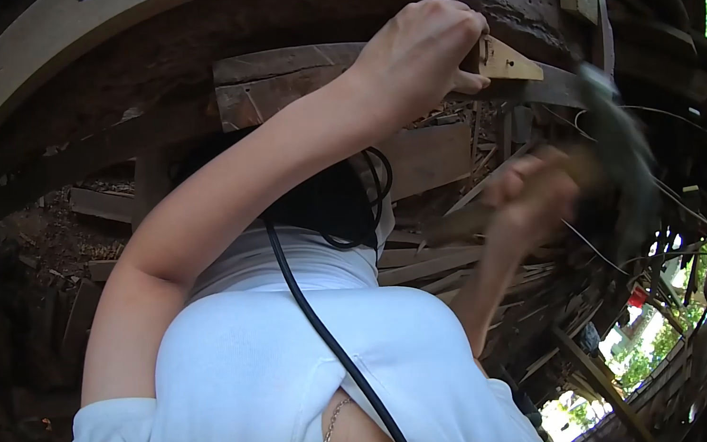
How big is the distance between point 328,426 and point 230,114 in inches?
7.68

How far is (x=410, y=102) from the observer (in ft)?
0.525

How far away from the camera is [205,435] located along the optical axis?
0.298 ft

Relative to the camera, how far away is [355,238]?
0.331 meters

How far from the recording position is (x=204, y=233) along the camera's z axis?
163 mm

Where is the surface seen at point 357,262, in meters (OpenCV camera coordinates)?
(0.004, 0.045, 0.317)

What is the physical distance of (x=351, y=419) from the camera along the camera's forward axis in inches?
5.42

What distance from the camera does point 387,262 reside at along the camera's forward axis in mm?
1286

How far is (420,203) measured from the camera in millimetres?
1180

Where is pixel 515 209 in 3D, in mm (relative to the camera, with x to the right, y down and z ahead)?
(124, -10, 198)

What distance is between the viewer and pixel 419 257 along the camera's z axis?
1.289 metres

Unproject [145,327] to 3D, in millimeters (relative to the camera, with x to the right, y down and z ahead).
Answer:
(-139, 69, 148)

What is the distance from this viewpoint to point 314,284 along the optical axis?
24.9 centimetres
